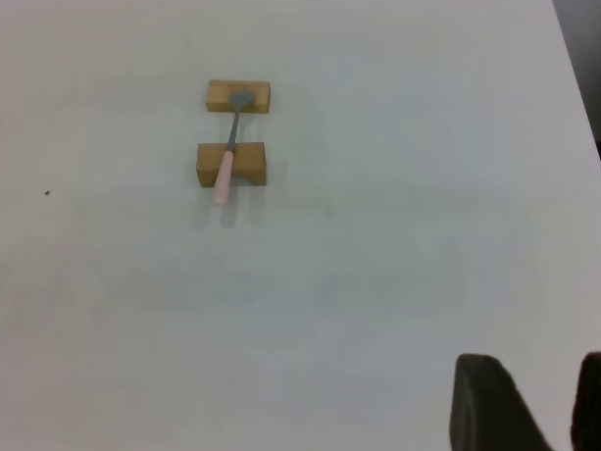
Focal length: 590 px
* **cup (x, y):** Not in view.
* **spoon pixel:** (x=225, y=175)
